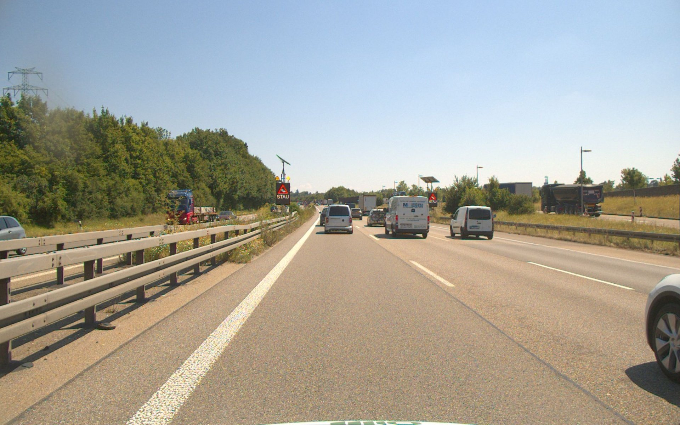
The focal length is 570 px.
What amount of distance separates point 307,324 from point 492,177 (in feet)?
225

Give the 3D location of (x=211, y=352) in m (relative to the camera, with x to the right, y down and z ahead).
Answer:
(-1.45, 1.48, 6.18)

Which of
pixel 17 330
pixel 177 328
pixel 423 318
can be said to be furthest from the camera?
pixel 423 318

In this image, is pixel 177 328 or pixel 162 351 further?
pixel 177 328

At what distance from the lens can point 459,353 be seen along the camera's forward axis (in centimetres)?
616

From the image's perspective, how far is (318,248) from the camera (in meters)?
22.5

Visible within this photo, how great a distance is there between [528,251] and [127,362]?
18.5 meters

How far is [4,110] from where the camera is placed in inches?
2316

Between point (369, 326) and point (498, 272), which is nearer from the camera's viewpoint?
point (369, 326)

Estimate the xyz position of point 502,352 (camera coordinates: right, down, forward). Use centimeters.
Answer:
(170, 149, 621)

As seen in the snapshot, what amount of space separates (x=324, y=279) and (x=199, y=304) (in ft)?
12.2

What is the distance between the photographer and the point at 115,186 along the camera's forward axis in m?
69.9

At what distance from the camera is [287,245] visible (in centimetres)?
2328

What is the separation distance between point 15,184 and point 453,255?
153 ft

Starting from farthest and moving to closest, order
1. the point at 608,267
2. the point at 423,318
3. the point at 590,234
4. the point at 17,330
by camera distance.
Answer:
the point at 590,234, the point at 608,267, the point at 423,318, the point at 17,330

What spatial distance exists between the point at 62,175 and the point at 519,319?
56.6 m

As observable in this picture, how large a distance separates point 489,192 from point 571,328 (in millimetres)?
62441

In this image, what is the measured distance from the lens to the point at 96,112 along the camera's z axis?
231 feet

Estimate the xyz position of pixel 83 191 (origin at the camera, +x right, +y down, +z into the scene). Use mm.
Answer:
(-28166, -1858, 61501)

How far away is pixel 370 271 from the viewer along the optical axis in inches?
559

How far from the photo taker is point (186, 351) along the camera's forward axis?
20.2 feet

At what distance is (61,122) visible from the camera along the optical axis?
234 ft

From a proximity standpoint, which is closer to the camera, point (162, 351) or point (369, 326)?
point (162, 351)
